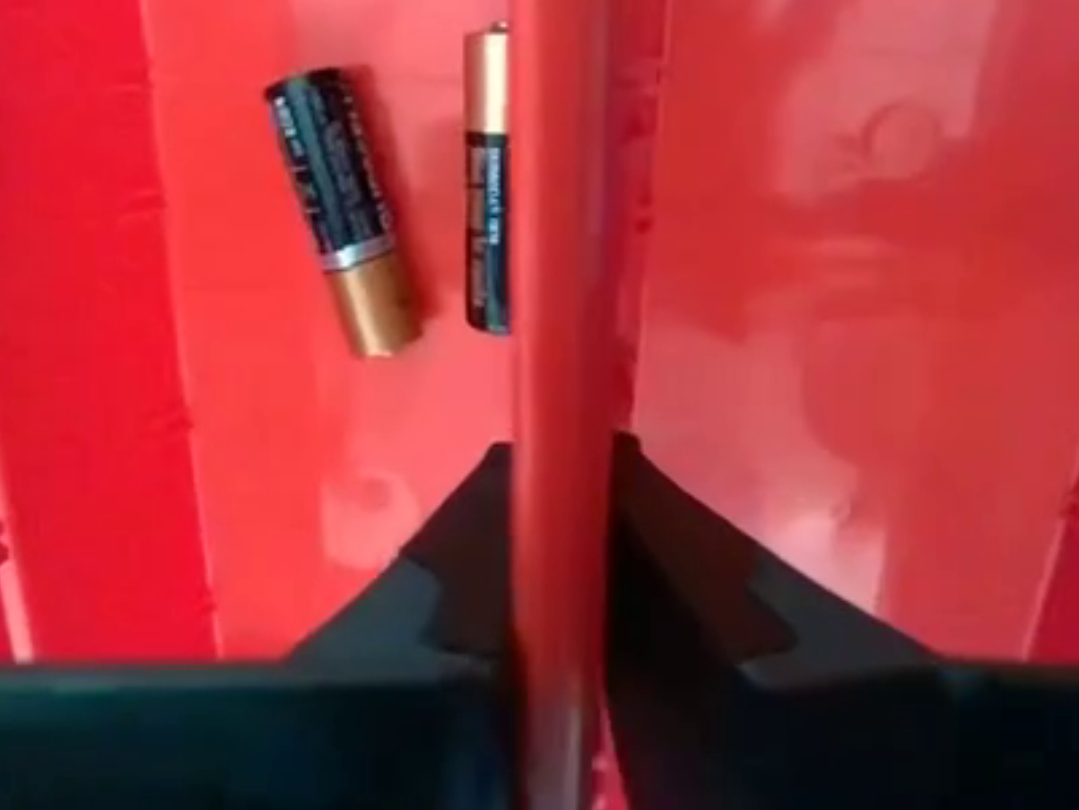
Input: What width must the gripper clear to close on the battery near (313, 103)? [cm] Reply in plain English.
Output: Measured across, the battery near (313, 103) comes to 1.4 cm.
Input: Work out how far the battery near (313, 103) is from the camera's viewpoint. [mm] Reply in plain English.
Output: Seen from the camera, the battery near (313, 103) lies at a depth of 147 mm.
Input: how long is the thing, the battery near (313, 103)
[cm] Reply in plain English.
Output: Physically, the battery near (313, 103) is about 5.1 cm in length.
